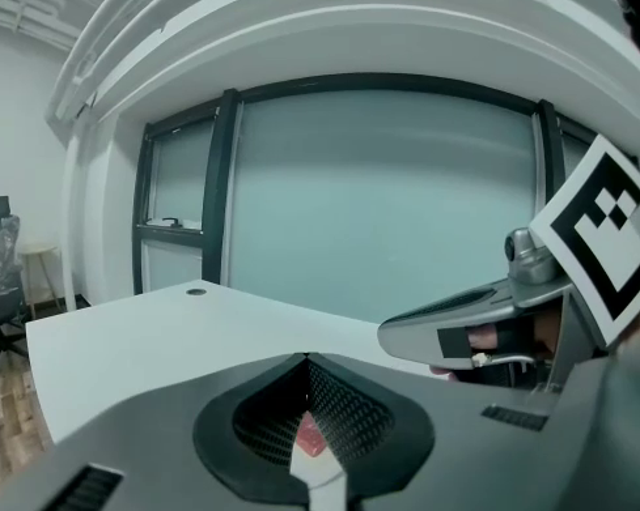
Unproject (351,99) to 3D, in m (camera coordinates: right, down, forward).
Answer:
(0.164, -0.768, 0.836)

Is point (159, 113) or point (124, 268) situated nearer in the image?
point (159, 113)

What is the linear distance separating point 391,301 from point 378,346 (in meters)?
0.492

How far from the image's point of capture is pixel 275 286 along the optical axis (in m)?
1.024

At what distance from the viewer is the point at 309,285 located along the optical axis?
3.188 ft

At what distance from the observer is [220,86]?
2.831 feet

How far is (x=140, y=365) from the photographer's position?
0.232m

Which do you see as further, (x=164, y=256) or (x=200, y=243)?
(x=164, y=256)

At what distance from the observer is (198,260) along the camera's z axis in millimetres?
1175

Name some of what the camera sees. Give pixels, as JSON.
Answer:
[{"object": "meat", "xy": [308, 433]}]

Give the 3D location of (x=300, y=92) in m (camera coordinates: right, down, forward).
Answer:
(-0.091, -0.868, 0.877)

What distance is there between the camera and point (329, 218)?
91.9 cm

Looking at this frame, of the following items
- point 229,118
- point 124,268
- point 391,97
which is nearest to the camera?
point 391,97

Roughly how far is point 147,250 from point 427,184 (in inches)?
79.91

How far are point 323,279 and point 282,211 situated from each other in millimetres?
401

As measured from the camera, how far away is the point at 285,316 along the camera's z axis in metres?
0.518

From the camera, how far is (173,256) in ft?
4.111

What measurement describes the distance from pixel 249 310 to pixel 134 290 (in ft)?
5.368
